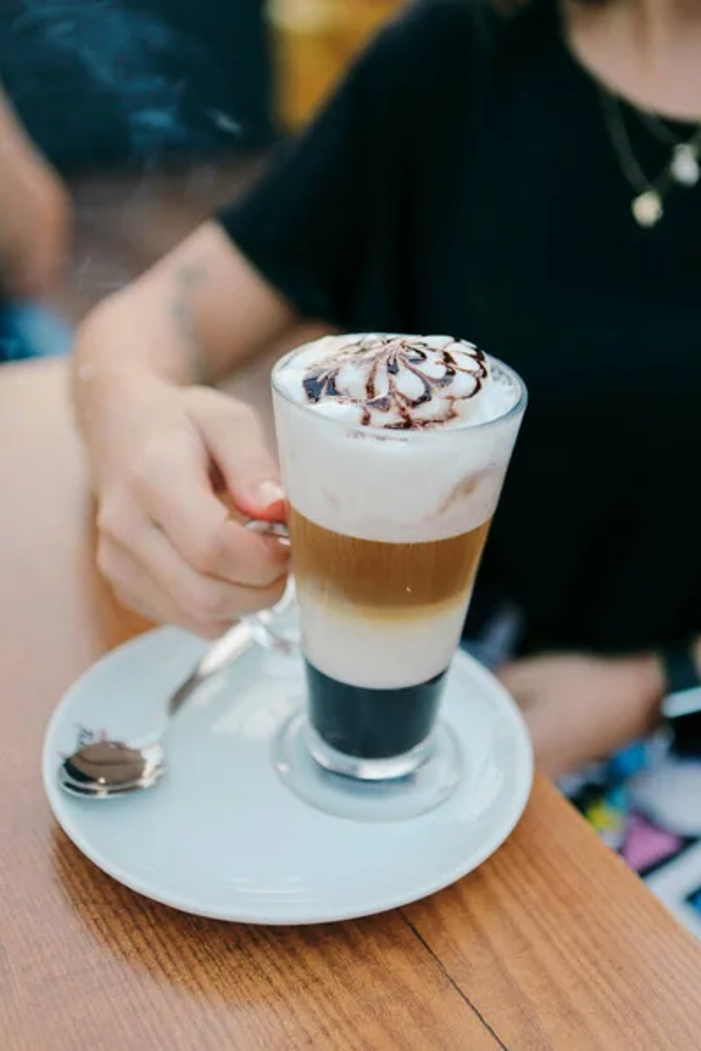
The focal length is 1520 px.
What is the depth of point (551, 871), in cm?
48.8
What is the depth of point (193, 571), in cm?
52.6
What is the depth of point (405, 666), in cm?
51.6
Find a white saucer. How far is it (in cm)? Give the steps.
Position in the image: (251, 806)
Endpoints: (44, 768), (517, 820)
Size in the image = sqrt((517 - 44)**2 + (820 - 768)**2) = 476 px
Real size ~ 15.5 cm
Depth = focal length * real size / size in the image = 1520 * 15.5 / 476 = 49.5 cm
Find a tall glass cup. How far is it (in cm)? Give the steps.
Position in the image: (384, 571)
Endpoints: (360, 778), (489, 361)
Size in the image = sqrt((489 - 360)**2 + (778 - 361)**2) = 436 px
Real size ~ 14.2 cm
Depth = focal length * real size / size in the image = 1520 * 14.2 / 436 = 49.5 cm
